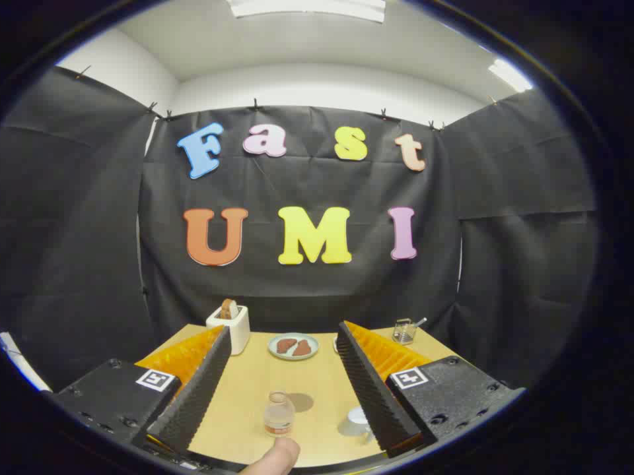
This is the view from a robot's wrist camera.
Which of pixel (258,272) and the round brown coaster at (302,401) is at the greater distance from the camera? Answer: pixel (258,272)
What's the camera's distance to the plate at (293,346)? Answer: 0.704 metres
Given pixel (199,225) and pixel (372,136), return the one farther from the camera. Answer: pixel (372,136)
